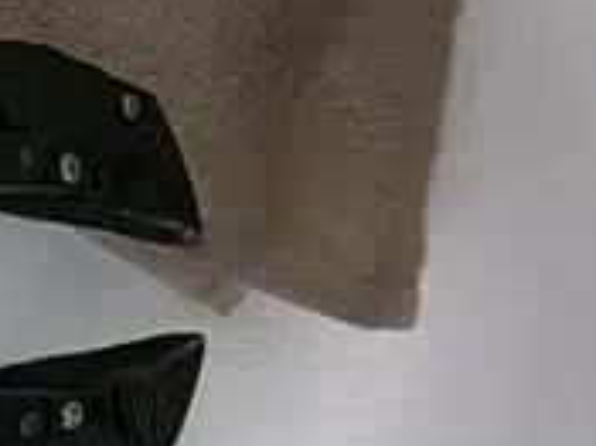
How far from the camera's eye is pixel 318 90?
0.232 meters

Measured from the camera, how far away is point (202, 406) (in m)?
0.275

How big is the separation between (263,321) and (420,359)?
2.79 inches

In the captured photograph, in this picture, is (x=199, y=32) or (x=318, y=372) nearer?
(x=199, y=32)

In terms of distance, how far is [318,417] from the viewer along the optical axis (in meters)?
0.293

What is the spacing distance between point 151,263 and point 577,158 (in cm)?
17.3

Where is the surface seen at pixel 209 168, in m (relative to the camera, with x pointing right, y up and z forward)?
(-0.026, 0.016, 0.242)

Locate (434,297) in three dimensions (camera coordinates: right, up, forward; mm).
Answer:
(55, -30, 294)

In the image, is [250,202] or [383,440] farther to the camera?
[383,440]

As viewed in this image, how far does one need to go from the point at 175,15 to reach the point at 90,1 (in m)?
0.022

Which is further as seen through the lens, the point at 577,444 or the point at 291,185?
the point at 577,444

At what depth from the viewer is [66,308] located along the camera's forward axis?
0.820ft

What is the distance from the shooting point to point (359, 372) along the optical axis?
29.3 cm

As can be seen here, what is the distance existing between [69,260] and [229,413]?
8.0cm

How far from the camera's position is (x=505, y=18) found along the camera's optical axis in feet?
0.879

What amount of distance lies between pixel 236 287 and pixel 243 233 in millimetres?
24

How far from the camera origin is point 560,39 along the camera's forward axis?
0.911 feet

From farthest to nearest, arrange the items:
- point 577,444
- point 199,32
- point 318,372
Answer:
point 577,444
point 318,372
point 199,32

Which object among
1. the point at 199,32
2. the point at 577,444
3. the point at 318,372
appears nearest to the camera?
the point at 199,32

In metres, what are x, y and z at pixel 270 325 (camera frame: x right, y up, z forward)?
(-0.009, -0.037, 0.274)

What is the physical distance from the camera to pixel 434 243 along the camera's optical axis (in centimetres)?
28.7

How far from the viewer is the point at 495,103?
27.7cm
